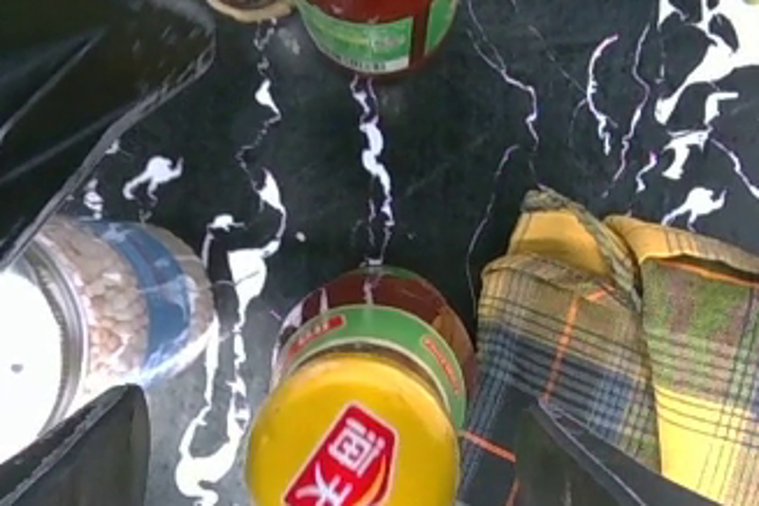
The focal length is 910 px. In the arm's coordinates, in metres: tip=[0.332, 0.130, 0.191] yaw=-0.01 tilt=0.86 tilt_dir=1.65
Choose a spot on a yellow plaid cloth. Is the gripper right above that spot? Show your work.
Yellow plaid cloth: pixel (741, 411)
Spot straight below the gripper: (323, 425)
Offset right in the picture: about 0.110 m
Offset up in the picture: about -0.015 m
Picture right, in the arm's axes = (cos(yaw), sin(yaw)) = (cos(-0.01), sin(-0.01)) = (1.000, -0.010)
Picture up, in the arm's axes = (-sin(yaw), cos(yaw)) = (0.010, 1.000)
Move = offset right * picture right + offset up * picture up = 0.110 * (1.000, -0.010) + (-0.015) * (0.010, 1.000) = (0.110, -0.016) m
Target = tip + move = (0.332, 0.130) + (0.110, -0.016) = (0.442, 0.114) m
Distance to move = sqrt(0.110^2 + (-0.016)^2) = 0.111 m
Lined up (within 0.02 m)? 0.111 >= 0.02, so no
